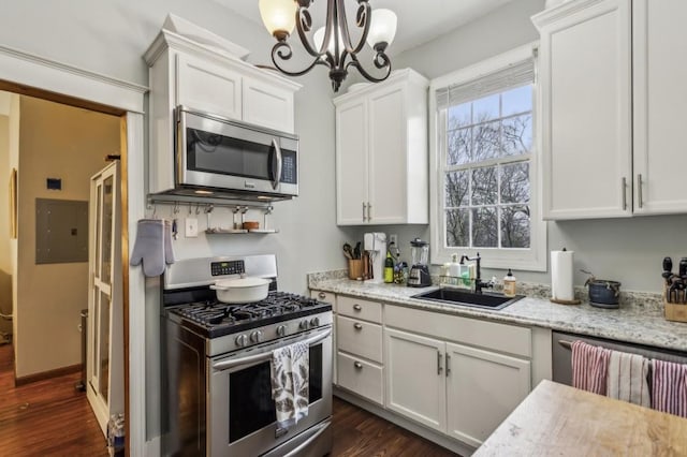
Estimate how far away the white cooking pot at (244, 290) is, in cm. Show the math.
Edge pixels: (210, 288), (270, 284)
Real size ≈ 36.5 cm
Size in pixels = sqrt((270 - 210)^2 + (288 - 284)^2) = 60 px
Focal length ≈ 340 px
Distance from the camera = focal length * real size / size in pixels = 340 * 36.5 / 60 = 206.8 cm
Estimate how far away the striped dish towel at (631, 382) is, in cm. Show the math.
Edge pixels: (629, 352), (629, 402)
Real size ≈ 20.2 cm
Size in pixels = 402 - 352 = 50 px
Distance from the camera = focal length * real size / size in pixels = 340 * 20.2 / 50 = 137.4 cm
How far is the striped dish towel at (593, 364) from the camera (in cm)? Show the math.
Edge pixels: (591, 344), (591, 392)
Real size ≈ 20.8 cm
Size in pixels = 392 - 344 = 48 px
Distance from the camera = focal length * real size / size in pixels = 340 * 20.8 / 48 = 147.3 cm
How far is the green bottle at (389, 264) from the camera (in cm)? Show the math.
Edge pixels: (388, 250), (388, 283)
Real size ≈ 28.0 cm
Size in pixels = 283 - 250 = 33 px
Distance from the camera = focal length * real size / size in pixels = 340 * 28.0 / 33 = 288.5 cm
